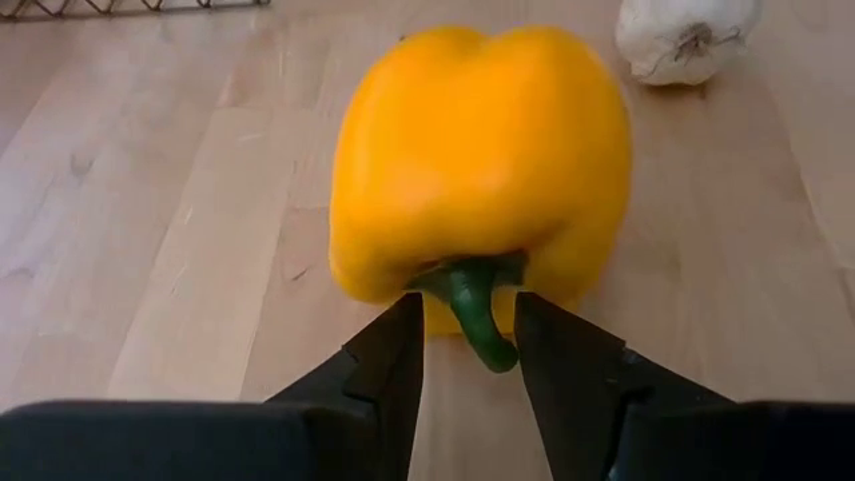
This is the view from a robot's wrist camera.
Input: How wide is the yellow pepper @ (482, 169) where the fingers would close on it? [cm]
Output: 6.7
Input: How far does the camera sit from the yellow pepper @ (482, 169)? [cm]
Output: 8.1
Input: Give me the range from the camera to the garlic @ (677, 35). [cm]
Output: 15.4
